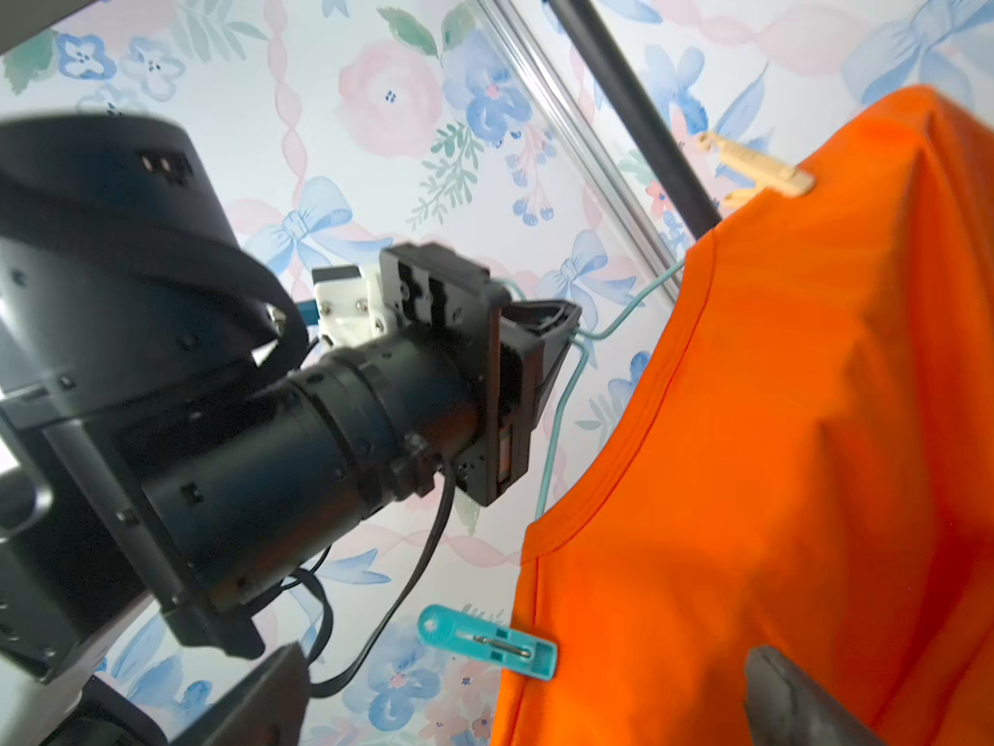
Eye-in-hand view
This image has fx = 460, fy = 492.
Q: Would pushing the teal clothespin at 488,643 to the left, as seen from the camera, move it toward the cream clothespin at 753,171?
A: no
Q: To stop the cream clothespin at 753,171 from being pushed sideways into the teal clothespin at 488,643, which side of the cream clothespin at 753,171 should a stopper go on, right or left, as the camera sees it?
A: left
Q: To push the orange t-shirt at 829,461 out of the shot without it ever being centred, should the camera turn left or right?
A: left
Q: Working up from the photo's lower edge, would the teal clothespin at 488,643 be met later than the cream clothespin at 753,171?
A: no
